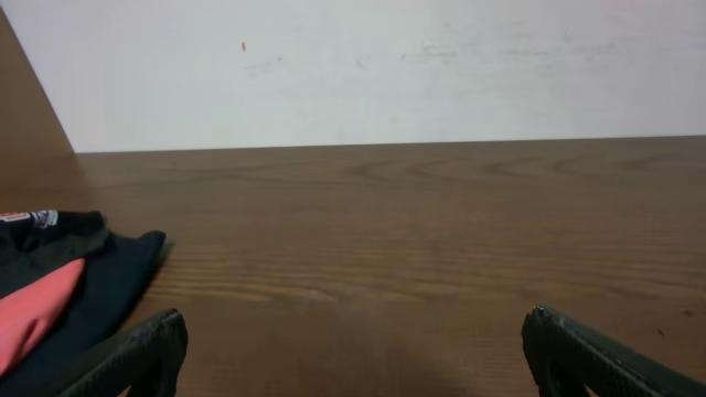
**Question:** Which way is the black garment seen at (47, 237) from the fingertips, left or right, and how far? (Unit: centimeters) Round it.
**Answer:** 33 to the left

**Question:** Which way is the black fabric seen at (118, 271) from the fingertips, left or right, and how far? (Unit: centimeters) Round it.
**Answer:** 22 to the left

**Question:** What's the along-axis gap between the gripper tips and the black garment seen at (47, 237)? (Unit: centimeters) Round it.
**Answer:** 25

**Question:** How far past the fingertips, in the pointing direction, is the black fabric seen at (118, 271)? (Unit: centimeters) Round it.
**Answer:** 19

